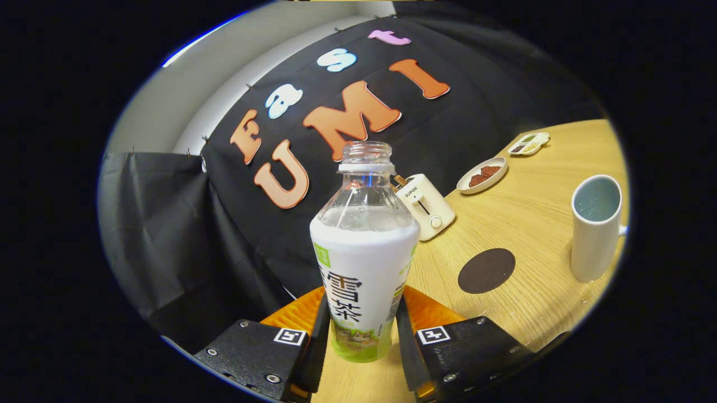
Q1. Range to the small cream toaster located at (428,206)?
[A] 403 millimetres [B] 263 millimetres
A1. [A] 403 millimetres

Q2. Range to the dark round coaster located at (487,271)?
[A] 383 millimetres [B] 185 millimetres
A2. [B] 185 millimetres

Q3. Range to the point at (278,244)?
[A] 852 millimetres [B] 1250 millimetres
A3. [A] 852 millimetres

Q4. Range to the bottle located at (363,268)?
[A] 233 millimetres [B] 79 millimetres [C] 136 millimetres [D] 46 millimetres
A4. [B] 79 millimetres

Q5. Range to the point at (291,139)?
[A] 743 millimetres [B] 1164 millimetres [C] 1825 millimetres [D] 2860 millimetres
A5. [A] 743 millimetres

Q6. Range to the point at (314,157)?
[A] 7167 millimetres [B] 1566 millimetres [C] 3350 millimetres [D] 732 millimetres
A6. [D] 732 millimetres

